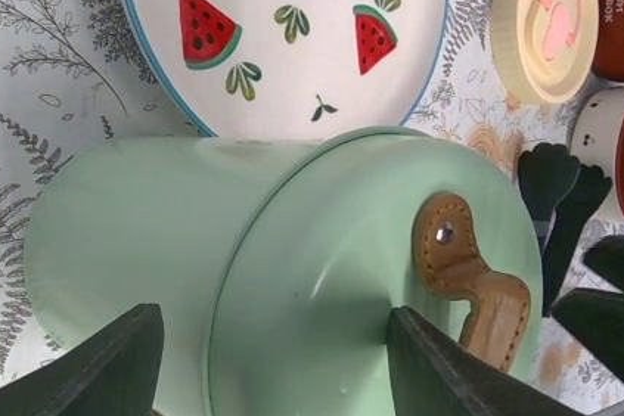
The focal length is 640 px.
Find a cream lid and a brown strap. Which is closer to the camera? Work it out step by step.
Cream lid: pixel (543, 12), depth ≈ 43.4 cm
Brown strap: pixel (460, 278), depth ≈ 14.7 cm
Comparison: 14.7 < 43.4
Closer: brown strap
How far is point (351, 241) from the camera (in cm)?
13.8
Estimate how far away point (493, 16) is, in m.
0.425
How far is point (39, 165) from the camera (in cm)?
25.1
